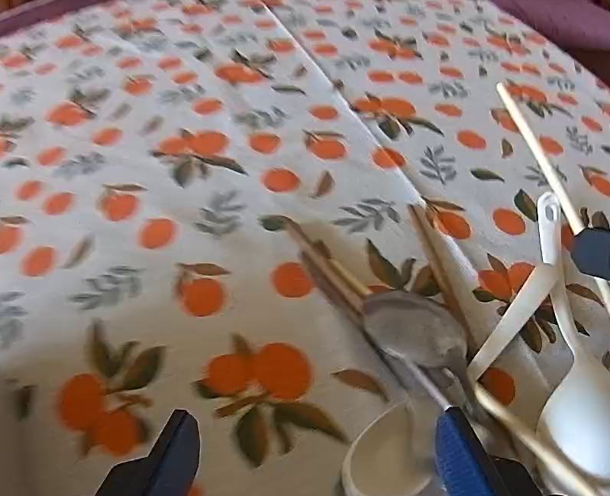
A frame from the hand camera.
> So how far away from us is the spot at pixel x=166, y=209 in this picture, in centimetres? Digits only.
25.4
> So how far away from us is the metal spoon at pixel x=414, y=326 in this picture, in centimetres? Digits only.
19.0
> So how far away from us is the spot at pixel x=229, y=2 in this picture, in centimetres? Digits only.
47.0
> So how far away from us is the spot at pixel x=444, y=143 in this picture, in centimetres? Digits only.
30.2
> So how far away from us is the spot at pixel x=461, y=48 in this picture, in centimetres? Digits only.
40.9
